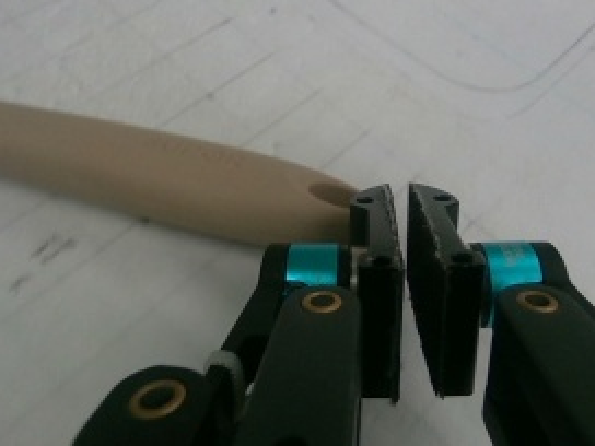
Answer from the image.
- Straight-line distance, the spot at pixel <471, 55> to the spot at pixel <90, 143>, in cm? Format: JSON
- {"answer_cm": 11.5}
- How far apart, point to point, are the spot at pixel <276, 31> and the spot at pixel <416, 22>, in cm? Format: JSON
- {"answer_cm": 4.7}
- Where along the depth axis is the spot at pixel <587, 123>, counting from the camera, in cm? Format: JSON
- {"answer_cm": 13.8}
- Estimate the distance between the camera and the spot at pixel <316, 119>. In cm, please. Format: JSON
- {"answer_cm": 13.4}
